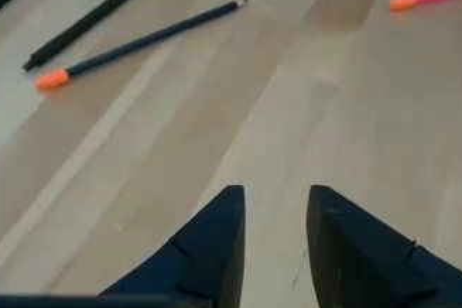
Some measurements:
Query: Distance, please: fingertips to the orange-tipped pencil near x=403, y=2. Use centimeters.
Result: The gap is 34.2 centimeters.
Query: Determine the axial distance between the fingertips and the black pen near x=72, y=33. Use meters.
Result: Approx. 0.279 meters.
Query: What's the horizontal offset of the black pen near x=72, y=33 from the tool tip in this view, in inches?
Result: 5.7 inches left, approximately.
